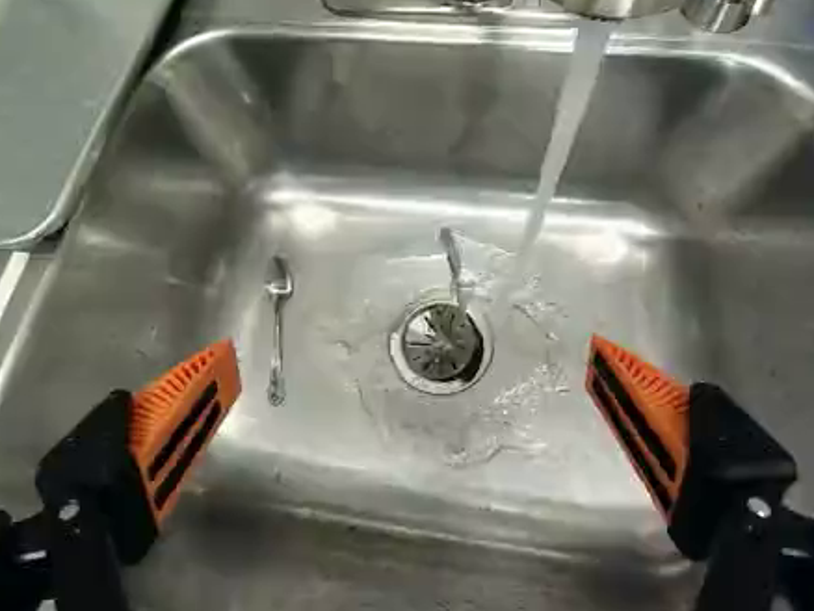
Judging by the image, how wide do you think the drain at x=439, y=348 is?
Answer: 107 mm or so.
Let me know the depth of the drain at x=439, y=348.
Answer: Roughly 485 mm from the viewpoint.
